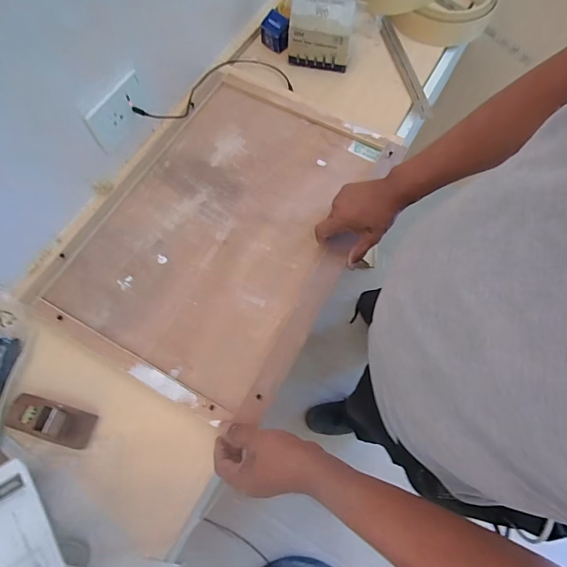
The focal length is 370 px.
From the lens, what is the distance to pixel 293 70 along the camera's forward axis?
0.779 meters

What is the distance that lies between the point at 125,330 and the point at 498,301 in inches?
19.00

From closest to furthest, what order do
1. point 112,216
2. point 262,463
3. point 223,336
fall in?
point 262,463 < point 223,336 < point 112,216

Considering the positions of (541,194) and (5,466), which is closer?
(541,194)

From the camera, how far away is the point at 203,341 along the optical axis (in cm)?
53.5

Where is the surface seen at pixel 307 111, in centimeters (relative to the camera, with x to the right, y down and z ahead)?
(4.7, -33.0, 71.1)

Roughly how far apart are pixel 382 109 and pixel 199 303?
0.541 m

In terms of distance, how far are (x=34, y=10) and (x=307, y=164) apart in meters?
0.608

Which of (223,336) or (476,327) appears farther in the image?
(223,336)

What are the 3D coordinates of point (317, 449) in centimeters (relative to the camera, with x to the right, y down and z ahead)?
(3.8, 18.5, 41.4)

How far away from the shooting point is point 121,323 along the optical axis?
1.779ft

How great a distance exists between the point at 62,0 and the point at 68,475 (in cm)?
85.3

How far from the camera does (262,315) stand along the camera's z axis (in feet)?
1.811

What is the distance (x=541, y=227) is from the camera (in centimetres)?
20.3

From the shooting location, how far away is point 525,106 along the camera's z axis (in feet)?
1.301

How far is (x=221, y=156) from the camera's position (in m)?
0.658

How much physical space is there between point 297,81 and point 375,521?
76.2 centimetres

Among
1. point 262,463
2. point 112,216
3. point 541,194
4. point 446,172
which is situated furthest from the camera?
point 112,216

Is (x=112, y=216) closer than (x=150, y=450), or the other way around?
(x=150, y=450)

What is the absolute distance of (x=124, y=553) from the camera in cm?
44.5

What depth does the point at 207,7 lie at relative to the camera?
32.51 inches

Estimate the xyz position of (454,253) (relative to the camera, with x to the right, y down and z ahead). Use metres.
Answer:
(0.124, -0.022, 0.270)

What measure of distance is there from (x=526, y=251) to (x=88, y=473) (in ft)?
1.791
